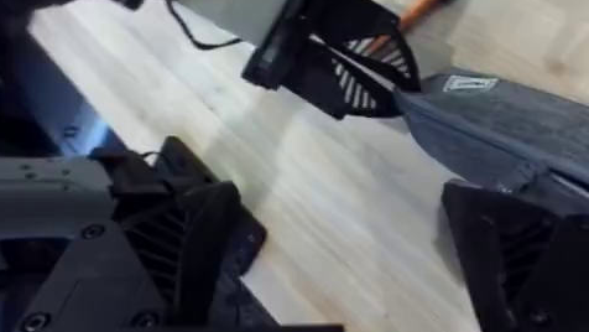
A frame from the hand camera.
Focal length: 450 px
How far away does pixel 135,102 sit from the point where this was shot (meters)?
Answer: 0.668 metres
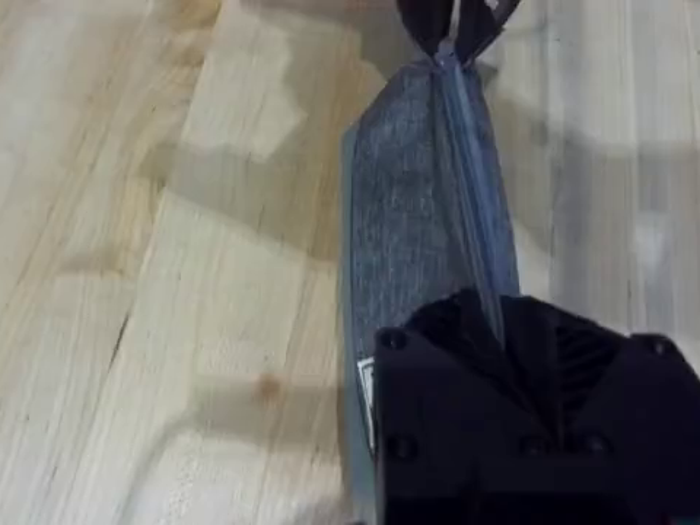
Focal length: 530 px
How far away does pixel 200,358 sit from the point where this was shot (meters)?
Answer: 0.283 metres
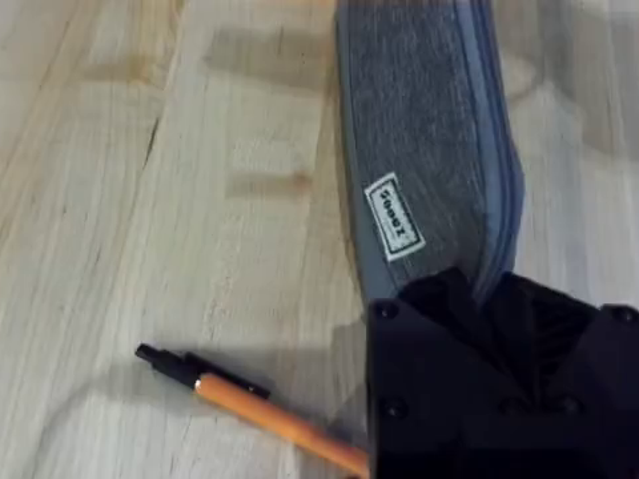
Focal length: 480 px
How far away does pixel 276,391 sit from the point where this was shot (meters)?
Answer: 0.234 metres
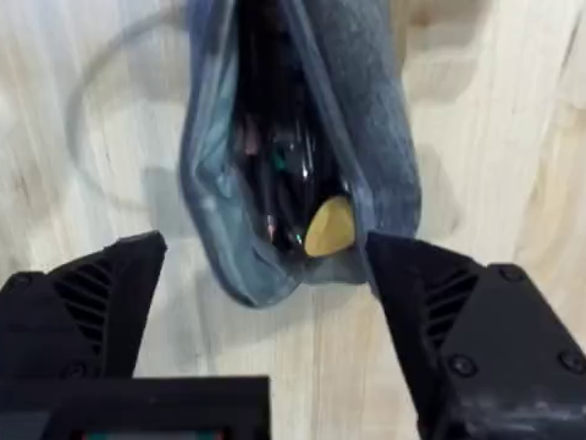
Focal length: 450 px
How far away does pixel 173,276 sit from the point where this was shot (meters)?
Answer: 0.327 metres
